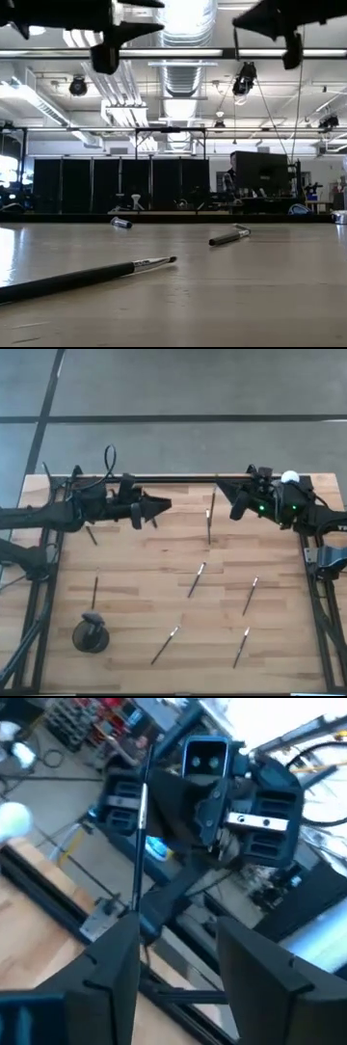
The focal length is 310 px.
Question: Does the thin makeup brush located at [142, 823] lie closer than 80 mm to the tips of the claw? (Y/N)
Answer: N

